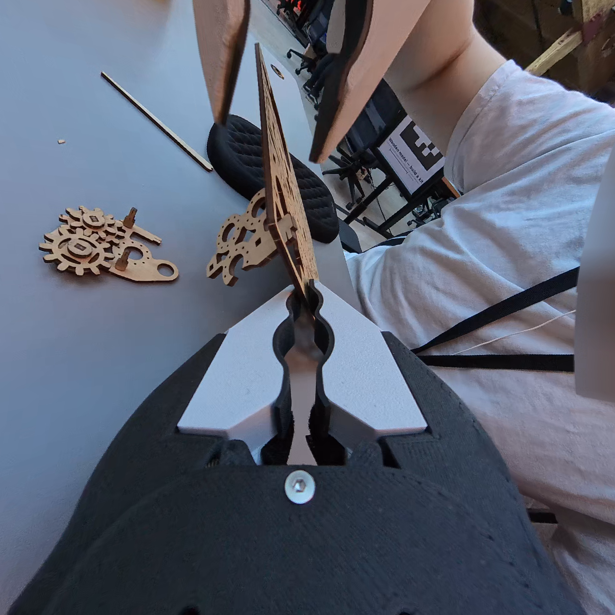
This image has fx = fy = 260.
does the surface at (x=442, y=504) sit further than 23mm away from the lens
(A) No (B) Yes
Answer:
B
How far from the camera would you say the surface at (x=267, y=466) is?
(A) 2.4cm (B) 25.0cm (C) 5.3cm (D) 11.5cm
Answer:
C
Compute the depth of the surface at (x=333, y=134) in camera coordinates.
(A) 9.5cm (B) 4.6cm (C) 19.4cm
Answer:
A
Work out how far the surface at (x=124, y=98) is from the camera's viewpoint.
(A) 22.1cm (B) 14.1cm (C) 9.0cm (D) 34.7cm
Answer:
A
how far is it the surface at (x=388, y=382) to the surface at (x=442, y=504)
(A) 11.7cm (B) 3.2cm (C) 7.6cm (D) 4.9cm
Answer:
B
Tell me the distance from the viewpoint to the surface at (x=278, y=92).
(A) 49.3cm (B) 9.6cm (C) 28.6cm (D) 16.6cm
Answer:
A
